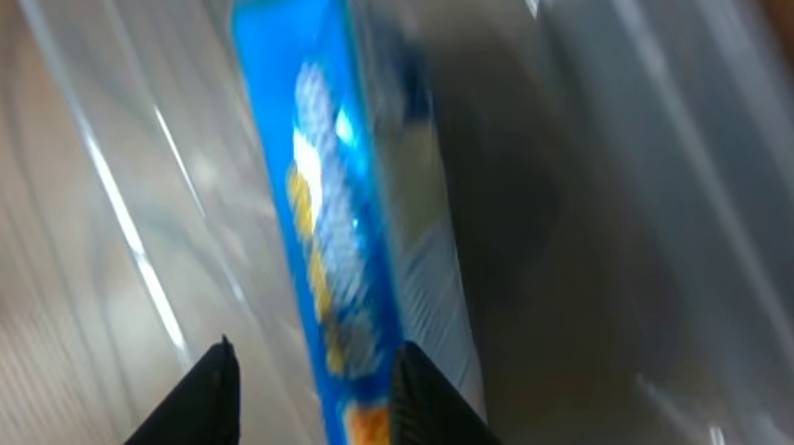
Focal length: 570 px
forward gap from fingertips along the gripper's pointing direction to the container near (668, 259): 9.7 centimeters
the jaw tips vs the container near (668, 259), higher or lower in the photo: Lower
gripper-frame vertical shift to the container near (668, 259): Down 3.6 centimeters
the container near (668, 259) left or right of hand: Right
